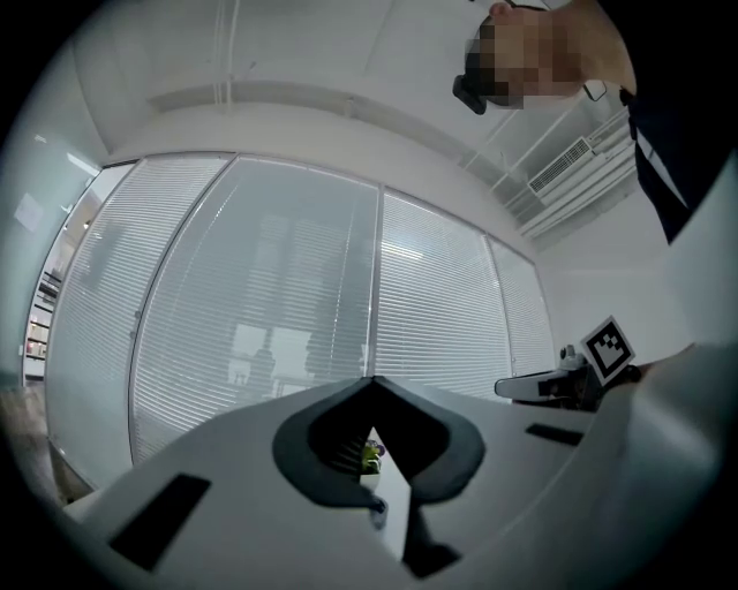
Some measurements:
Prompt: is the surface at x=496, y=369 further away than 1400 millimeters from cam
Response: Nope

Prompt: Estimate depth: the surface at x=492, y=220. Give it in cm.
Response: Approximately 161.6 centimeters

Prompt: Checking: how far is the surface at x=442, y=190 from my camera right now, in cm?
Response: Approximately 141.9 centimeters

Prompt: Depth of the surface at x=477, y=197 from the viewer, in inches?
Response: Approximately 66.5 inches

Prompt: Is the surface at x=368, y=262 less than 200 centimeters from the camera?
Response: Yep

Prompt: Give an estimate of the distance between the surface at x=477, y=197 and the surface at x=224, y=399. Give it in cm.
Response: Approximately 265.2 centimeters

